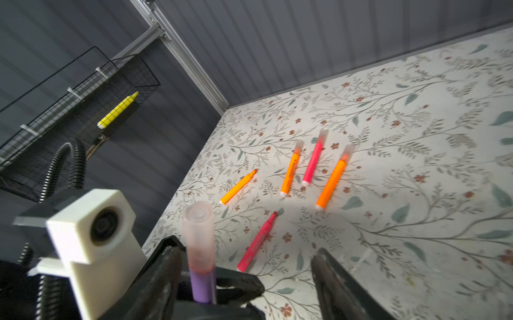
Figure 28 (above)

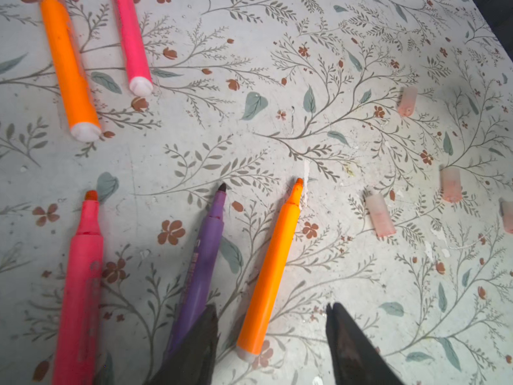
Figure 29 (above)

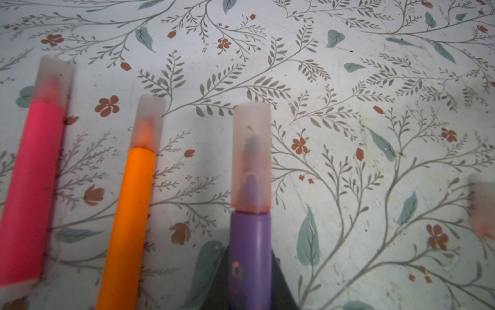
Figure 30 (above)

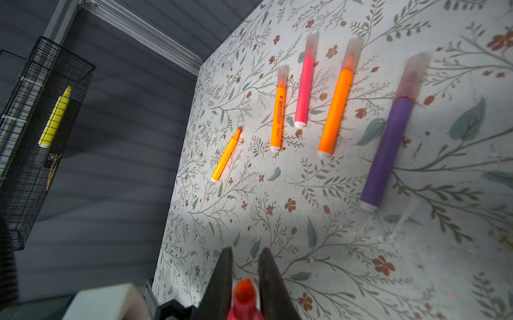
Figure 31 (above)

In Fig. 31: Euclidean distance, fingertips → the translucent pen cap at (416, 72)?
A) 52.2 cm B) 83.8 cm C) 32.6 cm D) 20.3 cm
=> D)
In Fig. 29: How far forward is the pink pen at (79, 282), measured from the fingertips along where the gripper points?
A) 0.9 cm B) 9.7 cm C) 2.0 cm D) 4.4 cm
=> C)
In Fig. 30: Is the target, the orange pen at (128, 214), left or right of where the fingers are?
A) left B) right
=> A)
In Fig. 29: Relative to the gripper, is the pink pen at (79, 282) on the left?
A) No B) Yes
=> B)
